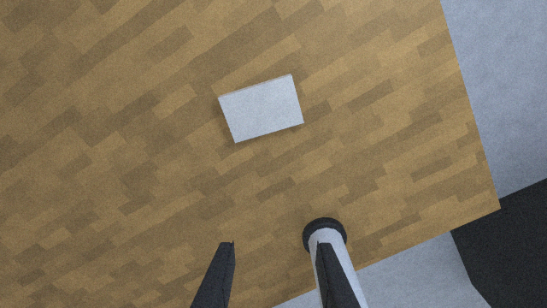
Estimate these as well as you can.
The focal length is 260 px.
How far do you reckon the box seen at (262, 109) is from pixel (124, 50)? Roughly is fine. Spell it out. -> twenty-two centimetres
Estimate the distance between the camera and the box seen at (262, 109). Roughly is fine. Spell it out. -> forty-one centimetres
What is the depth value of pixel (220, 206)? Roughly is fine. Spell it out. -> fifty-one centimetres
